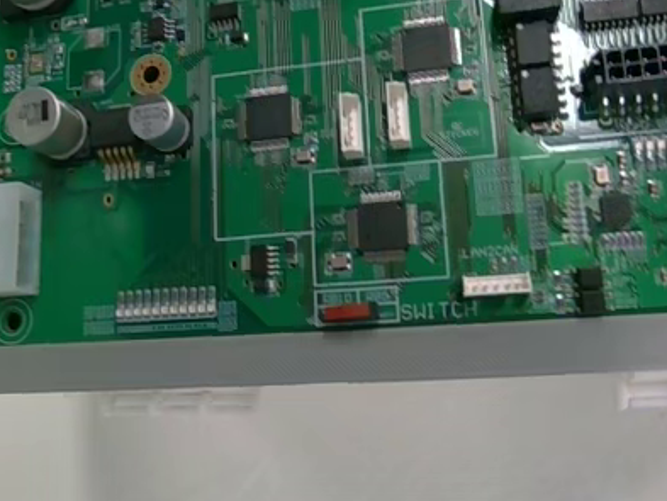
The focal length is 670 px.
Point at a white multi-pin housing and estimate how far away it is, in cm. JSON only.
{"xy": [2, 231], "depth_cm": 13.7}
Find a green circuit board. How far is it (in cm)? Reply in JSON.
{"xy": [218, 235], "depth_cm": 13.7}
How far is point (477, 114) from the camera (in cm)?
13.1
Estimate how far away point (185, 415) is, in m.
0.293
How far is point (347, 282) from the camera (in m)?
0.131
